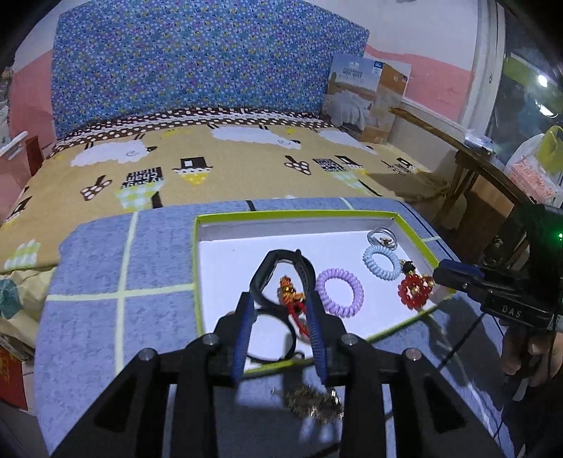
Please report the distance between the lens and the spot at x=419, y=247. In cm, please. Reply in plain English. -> The range from the camera to the spot at x=419, y=247 is 25.7 centimeters.
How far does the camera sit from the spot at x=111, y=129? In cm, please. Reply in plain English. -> The distance between the lens and the spot at x=111, y=129 is 67.2 centimeters.
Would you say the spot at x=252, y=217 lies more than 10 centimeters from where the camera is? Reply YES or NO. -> YES
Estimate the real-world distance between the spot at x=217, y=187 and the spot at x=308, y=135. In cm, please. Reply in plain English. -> The spot at x=217, y=187 and the spot at x=308, y=135 sit about 69.1 centimeters from each other.
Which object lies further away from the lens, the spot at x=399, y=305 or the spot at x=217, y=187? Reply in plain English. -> Of the spot at x=399, y=305 and the spot at x=217, y=187, the one farther from the camera is the spot at x=217, y=187.
